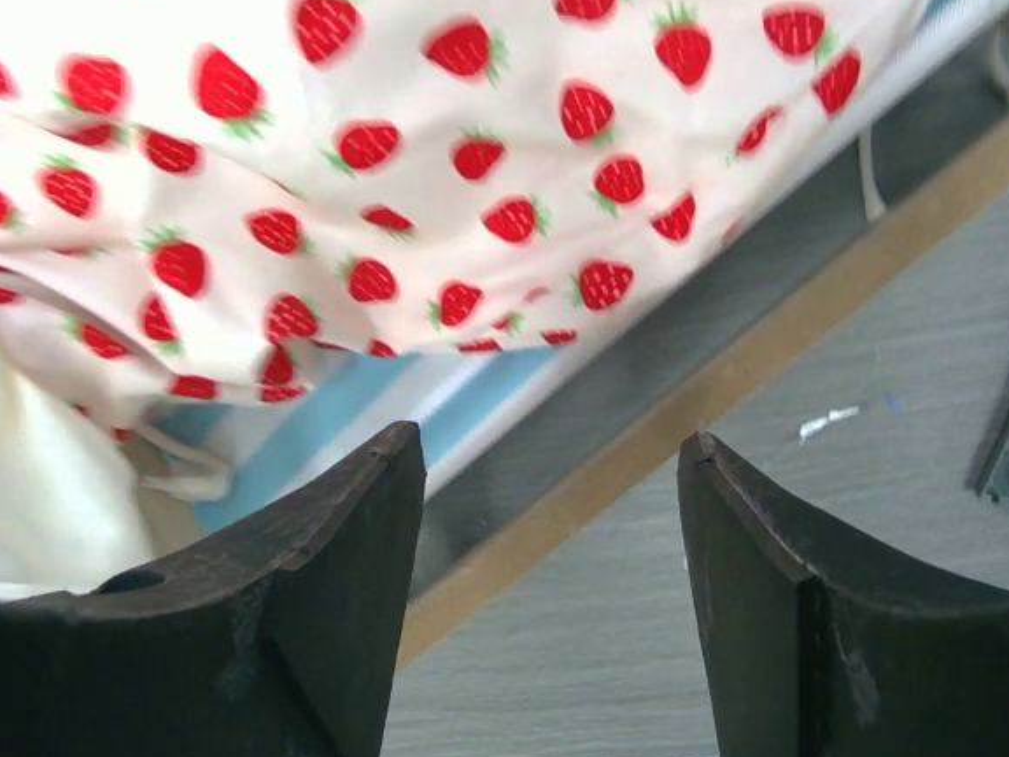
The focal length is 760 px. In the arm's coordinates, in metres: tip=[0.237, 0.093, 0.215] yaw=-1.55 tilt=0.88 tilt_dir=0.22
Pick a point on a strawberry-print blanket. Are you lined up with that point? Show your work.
Strawberry-print blanket: at (240, 144)
Where the gripper would land, going straight down: (659, 388)
Offset right in the picture ≈ -0.088 m
Offset up in the picture ≈ 0.071 m
Picture right, in the arm's axes = (cos(yaw), sin(yaw)) = (cos(-1.55), sin(-1.55)) = (0.021, -1.000)
Picture up, in the arm's axes = (-sin(yaw), cos(yaw)) = (1.000, 0.021)
Move = offset right × picture right + offset up × picture up = -0.088 × (0.021, -1.000) + 0.071 × (1.000, 0.021) = (0.069, 0.089) m
New position = tip + move = (0.237, 0.093) + (0.069, 0.089) = (0.306, 0.182) m
Distance to move = √(0.069² + 0.089²) = 0.113 m
Lined up (within 0.02 m)? 0.113 ≥ 0.02, so no
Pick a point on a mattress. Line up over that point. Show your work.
Mattress: at (466, 393)
Where the gripper would land, going straight down: (659, 388)
Offset right in the picture ≈ -0.057 m
Offset up in the picture ≈ 0.002 m
Picture right, in the arm's axes = (cos(yaw), sin(yaw)) = (cos(-1.55), sin(-1.55)) = (0.021, -1.000)
Picture up, in the arm's axes = (-sin(yaw), cos(yaw)) = (1.000, 0.021)
Move = offset right × picture right + offset up × picture up = -0.057 × (0.021, -1.000) + 0.002 × (1.000, 0.021) = (0.001, 0.057) m
New position = tip + move = (0.237, 0.093) + (0.001, 0.057) = (0.238, 0.150) m
Distance to move = √(0.001² + 0.057²) = 0.057 m
Lined up before moving (within 0.02 m)? 0.057 ≥ 0.02, so no
